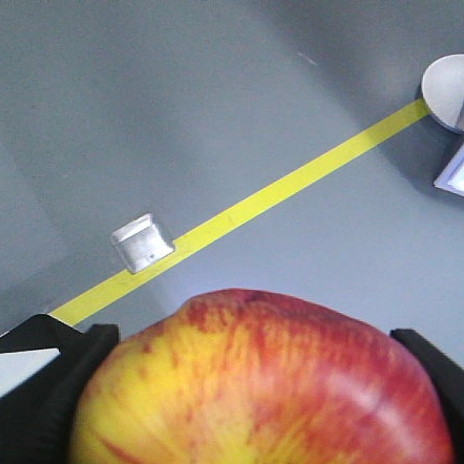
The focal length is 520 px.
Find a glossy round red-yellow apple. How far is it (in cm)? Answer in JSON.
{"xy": [254, 398], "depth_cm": 8.3}
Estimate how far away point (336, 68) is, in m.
1.465
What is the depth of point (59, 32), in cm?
146.6
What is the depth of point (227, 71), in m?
1.435
